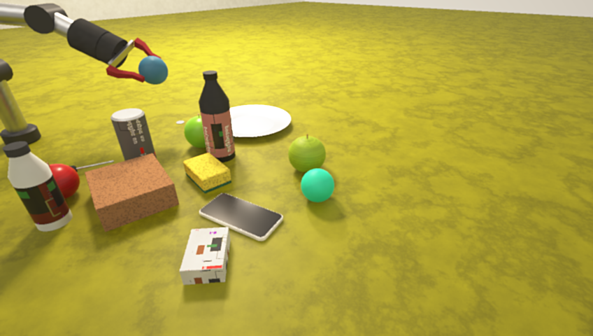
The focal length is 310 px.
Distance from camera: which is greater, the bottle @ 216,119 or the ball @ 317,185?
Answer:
My answer is the bottle.
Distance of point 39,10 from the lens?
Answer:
About 68.3 cm from the camera.
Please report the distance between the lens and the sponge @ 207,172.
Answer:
62.9 cm.
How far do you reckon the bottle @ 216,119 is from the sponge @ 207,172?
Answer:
Best guess: 12.2 cm.
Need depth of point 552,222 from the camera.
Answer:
55.3 cm, roughly.
